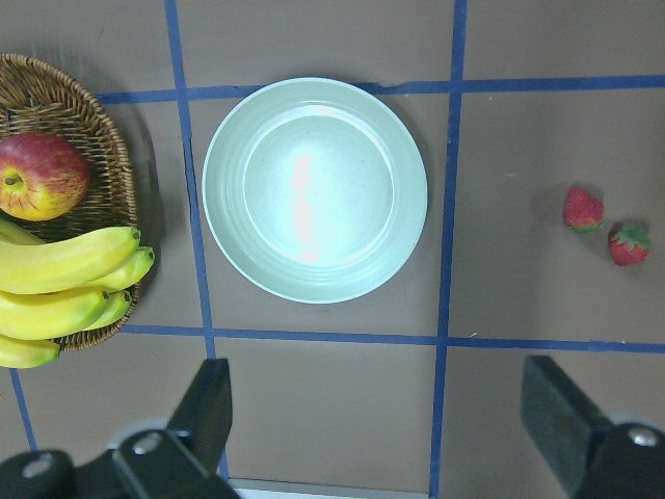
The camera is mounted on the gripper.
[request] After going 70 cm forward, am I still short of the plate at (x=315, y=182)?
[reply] No
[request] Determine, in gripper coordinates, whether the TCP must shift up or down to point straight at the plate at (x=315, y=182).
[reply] Up
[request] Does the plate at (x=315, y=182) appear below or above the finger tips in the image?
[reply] Above
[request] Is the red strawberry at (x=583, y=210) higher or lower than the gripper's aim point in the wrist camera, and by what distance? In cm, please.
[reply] Up by 1.9 cm
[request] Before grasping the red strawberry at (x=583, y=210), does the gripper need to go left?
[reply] No
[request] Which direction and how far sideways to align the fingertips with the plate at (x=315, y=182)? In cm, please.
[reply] Left by 4.1 cm
